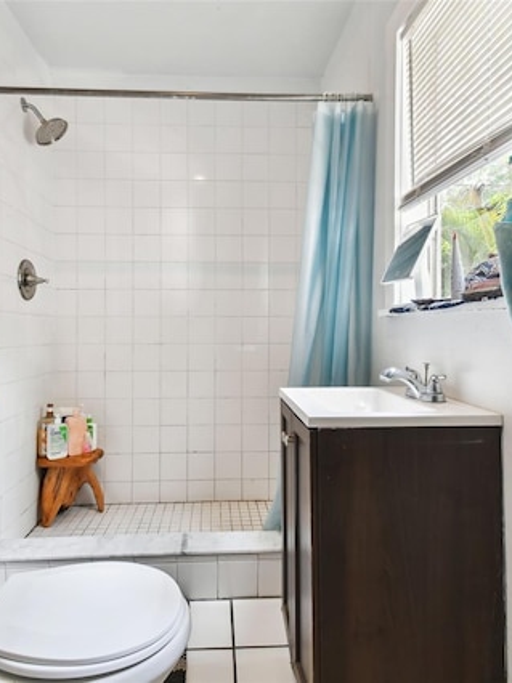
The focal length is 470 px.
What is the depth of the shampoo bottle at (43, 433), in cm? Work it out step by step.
Edge pixels: (50, 403), (39, 458)
Real size ≈ 27.7 cm
Apparent size = √((50 − 39)² + (458 − 403)²) = 56 px
Distance = focal length × real size / apparent size = 470 × 27.7 / 56 = 232.5 cm
